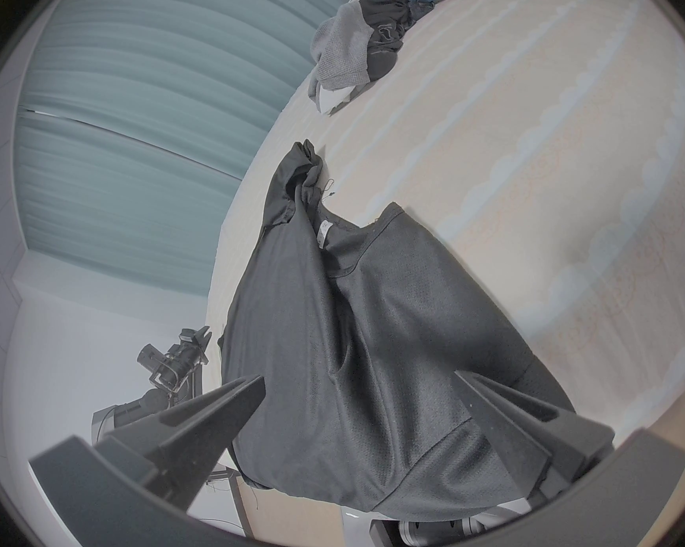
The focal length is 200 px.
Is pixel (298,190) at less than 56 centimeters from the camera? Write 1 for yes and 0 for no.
1

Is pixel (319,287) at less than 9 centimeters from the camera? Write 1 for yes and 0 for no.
0

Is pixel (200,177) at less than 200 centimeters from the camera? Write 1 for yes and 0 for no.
1

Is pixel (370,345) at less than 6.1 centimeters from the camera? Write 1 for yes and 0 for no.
0

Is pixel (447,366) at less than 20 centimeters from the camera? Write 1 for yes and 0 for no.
1

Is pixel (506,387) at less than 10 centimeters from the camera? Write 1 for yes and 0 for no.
1

